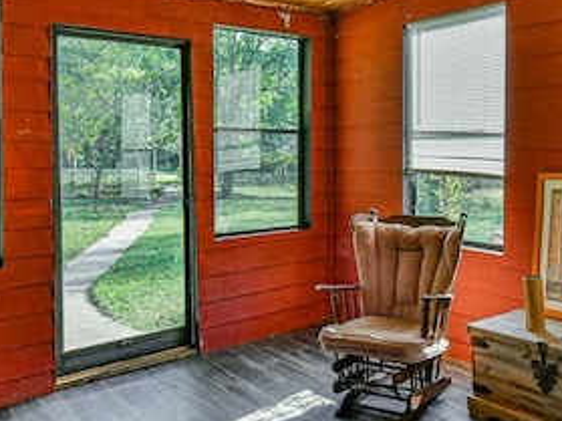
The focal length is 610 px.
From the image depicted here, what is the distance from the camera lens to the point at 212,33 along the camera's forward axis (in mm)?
4366

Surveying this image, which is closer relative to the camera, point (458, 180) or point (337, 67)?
point (458, 180)

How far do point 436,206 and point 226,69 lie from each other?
1848 mm

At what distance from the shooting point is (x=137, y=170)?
4205mm

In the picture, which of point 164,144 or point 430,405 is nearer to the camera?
point 430,405

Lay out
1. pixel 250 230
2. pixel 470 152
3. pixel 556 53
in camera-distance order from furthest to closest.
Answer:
pixel 250 230 > pixel 470 152 > pixel 556 53

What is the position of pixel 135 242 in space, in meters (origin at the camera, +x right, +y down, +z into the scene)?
(-0.97, 0.20, 4.26)

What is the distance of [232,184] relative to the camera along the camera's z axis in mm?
4629

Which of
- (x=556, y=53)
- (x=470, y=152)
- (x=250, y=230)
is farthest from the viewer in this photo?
(x=250, y=230)

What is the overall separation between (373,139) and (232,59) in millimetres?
1243

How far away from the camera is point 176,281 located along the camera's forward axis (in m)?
4.46

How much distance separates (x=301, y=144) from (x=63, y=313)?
2.16m

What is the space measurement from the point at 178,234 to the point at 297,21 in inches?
76.0

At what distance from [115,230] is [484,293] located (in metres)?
2.47

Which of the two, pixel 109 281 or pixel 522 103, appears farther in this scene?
pixel 109 281

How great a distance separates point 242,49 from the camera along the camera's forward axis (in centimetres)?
459

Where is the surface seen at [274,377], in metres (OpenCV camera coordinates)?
(-0.02, 1.06, 4.00)

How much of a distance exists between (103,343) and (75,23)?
6.81ft

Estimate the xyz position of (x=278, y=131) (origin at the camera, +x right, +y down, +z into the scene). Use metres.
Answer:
(0.00, -0.64, 4.84)

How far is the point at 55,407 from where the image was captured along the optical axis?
3.72 m

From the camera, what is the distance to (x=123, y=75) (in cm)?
410

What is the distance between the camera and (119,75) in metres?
4.08

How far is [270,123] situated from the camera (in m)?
4.80
